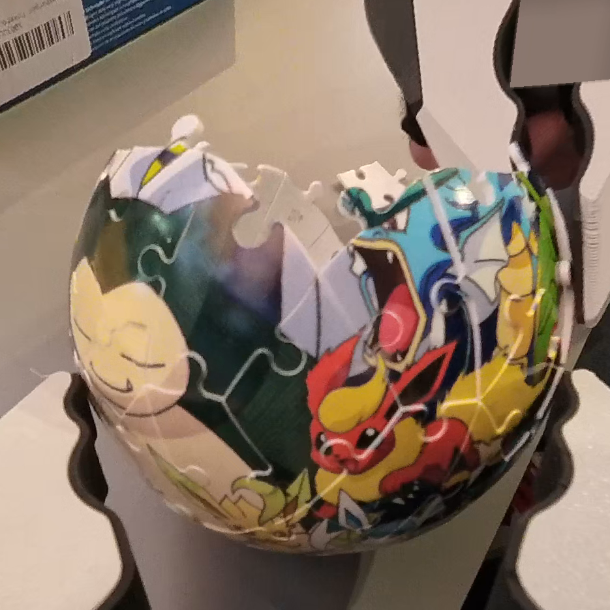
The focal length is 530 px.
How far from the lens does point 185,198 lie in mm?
96

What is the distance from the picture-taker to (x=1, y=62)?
9.90 inches

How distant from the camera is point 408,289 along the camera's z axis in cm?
9.2

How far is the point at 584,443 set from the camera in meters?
0.090

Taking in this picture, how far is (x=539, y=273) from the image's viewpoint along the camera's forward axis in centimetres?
10.4

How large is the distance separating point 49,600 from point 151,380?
4.1 cm

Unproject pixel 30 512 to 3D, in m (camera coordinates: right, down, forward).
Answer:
(-0.042, 0.033, 0.077)

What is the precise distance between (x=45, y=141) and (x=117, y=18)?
0.251 feet

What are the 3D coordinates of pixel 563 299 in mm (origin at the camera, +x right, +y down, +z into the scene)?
(55, 0, 112)

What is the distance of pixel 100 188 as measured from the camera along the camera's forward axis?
4.37 inches

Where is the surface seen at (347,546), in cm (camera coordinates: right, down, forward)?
(0.9, 5.3, 10.5)

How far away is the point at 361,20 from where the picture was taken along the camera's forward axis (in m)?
0.359

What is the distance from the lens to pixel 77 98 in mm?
278

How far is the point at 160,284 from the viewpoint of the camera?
3.72 inches
